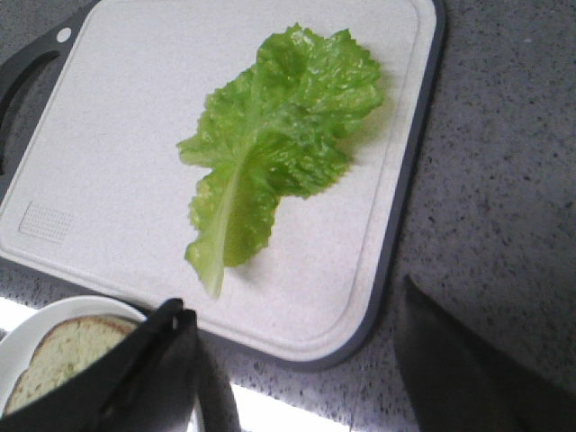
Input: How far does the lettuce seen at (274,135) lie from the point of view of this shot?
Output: 25.4 cm
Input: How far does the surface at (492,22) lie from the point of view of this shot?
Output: 26.0 cm
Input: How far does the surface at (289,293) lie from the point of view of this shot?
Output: 24.1 cm
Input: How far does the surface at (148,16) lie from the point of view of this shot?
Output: 36.7 cm
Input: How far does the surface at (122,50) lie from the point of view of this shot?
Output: 36.4 cm
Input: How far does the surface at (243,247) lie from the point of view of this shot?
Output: 24.8 cm
